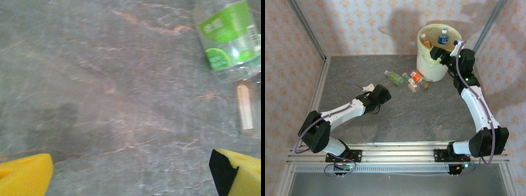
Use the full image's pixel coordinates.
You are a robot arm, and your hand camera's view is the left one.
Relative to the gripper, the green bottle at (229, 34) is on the right.
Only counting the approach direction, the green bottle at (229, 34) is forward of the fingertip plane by 15.6 centimeters.
